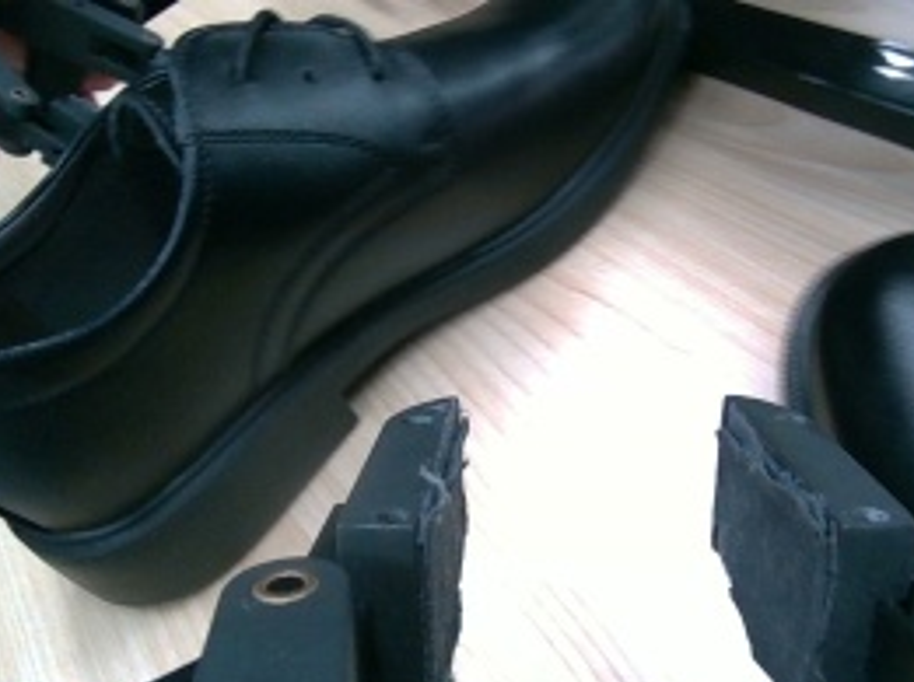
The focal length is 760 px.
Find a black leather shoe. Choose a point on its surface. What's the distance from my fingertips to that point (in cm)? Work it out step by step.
Where the fingertips would meet: at (590, 463), depth ≈ 11.2 cm
Black leather shoe: at (327, 180), depth ≈ 19.2 cm
Ahead = object depth − fingertip depth = 19.2 − 11.2 = 8.0 cm
Right of the fingertips ≈ -6.0 cm
Down from the fingertips ≈ -6.7 cm
Straight-line distance = √(ahead² + right² + down²) = √(8.0² + (-6.0)² + (-6.7)²) = 12.0 cm
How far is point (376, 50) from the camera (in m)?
0.205
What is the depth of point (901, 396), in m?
0.143
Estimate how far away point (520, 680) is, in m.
0.183
